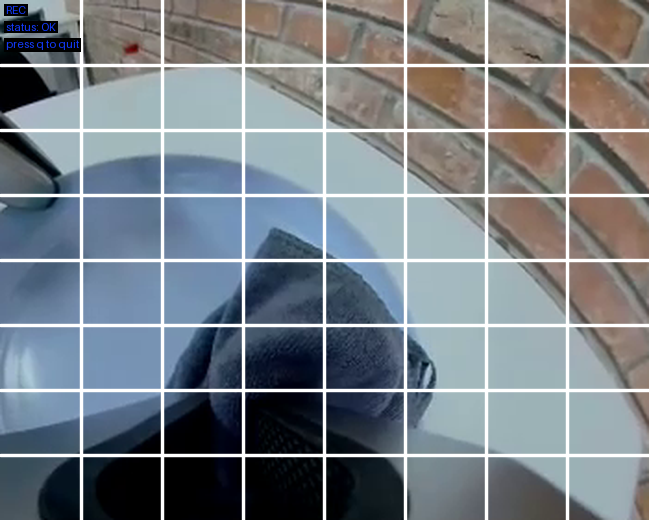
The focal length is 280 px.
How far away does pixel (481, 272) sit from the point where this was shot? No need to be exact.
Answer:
Approx. 0.26 meters
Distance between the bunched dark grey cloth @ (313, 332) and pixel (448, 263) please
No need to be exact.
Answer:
Approx. 0.19 meters
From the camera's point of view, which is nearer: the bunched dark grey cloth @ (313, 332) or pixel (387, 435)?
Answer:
Pixel (387, 435)
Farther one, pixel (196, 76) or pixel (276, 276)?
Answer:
Pixel (196, 76)
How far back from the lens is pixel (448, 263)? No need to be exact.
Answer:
Approx. 0.26 meters
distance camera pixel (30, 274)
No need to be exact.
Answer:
Approx. 0.11 meters
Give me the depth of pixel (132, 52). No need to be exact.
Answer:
Approx. 0.41 meters
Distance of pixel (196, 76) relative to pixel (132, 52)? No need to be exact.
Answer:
Approx. 0.25 meters
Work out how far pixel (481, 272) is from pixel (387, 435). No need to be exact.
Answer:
Approx. 0.23 meters
